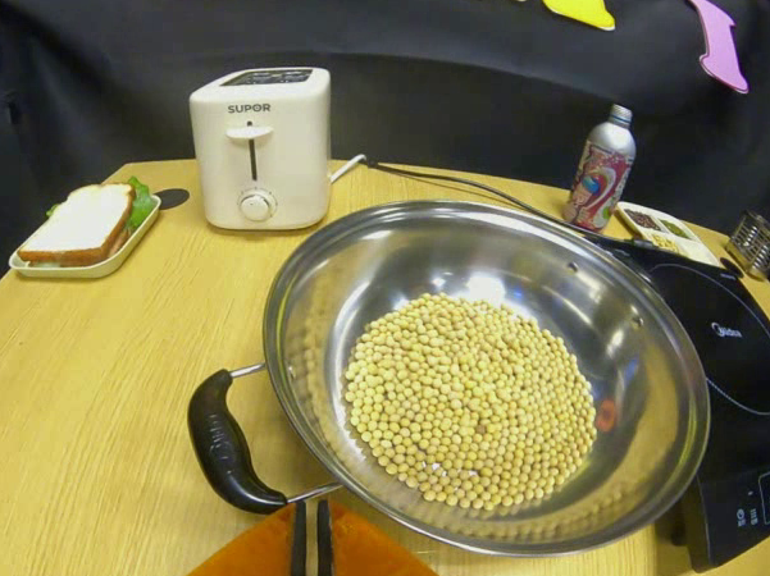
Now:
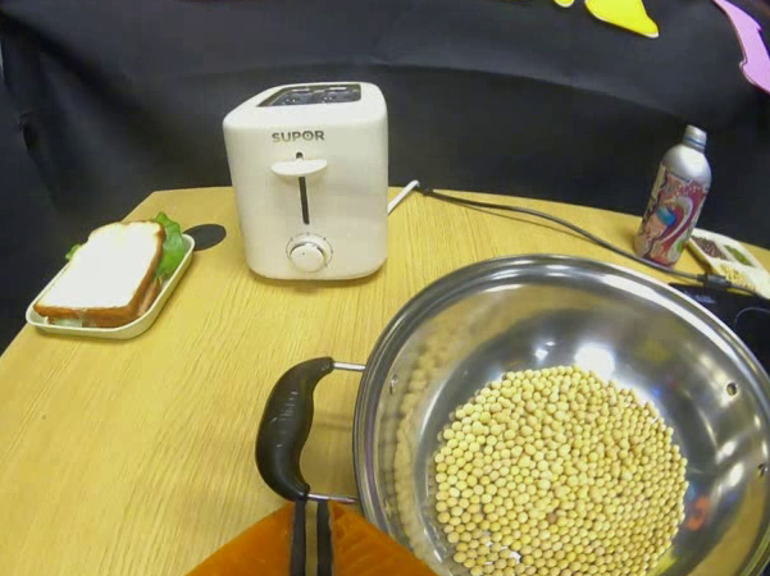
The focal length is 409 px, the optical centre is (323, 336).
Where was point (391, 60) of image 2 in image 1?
[348, 49]
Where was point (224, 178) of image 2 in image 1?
[189, 147]
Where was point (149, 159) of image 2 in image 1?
[123, 134]
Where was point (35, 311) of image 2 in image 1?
[18, 257]
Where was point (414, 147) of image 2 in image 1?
[363, 126]
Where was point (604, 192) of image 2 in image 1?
[543, 170]
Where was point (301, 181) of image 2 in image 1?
[250, 144]
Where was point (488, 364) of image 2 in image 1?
[390, 289]
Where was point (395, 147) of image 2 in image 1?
[339, 122]
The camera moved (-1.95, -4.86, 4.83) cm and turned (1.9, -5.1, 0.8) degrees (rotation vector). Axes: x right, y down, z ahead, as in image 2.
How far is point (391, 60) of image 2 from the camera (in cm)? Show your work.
Same point in image 1: (348, 49)
Lens distortion: too large to triangulate
Depth ≈ 42.9 cm
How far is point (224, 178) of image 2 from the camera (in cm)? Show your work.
Same point in image 1: (189, 147)
Lens distortion: too large to triangulate
Depth ≈ 56.3 cm
